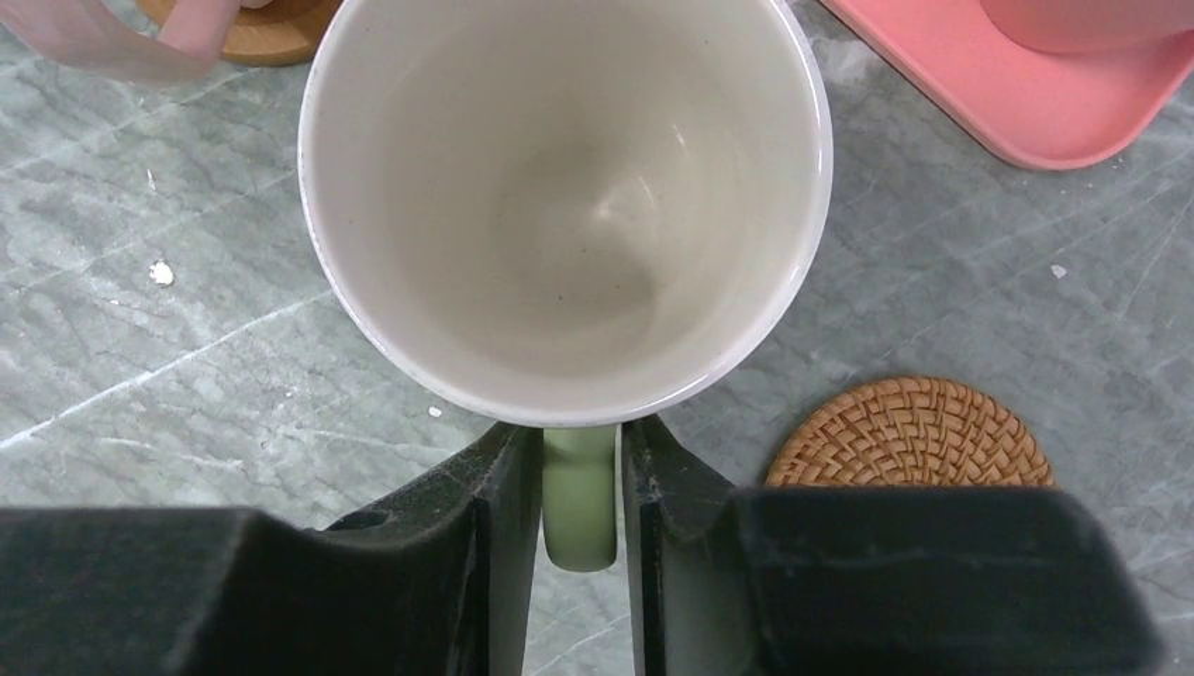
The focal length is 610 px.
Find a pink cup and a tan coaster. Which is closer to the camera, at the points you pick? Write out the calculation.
Pink cup: at (68, 28), depth ≈ 9.9 cm
Tan coaster: at (914, 430), depth ≈ 20.6 cm
Comparison: 9.9 < 20.6
Closer to the camera: pink cup
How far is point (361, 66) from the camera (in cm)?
9.2
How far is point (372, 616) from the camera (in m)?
0.052
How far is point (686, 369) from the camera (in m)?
0.097
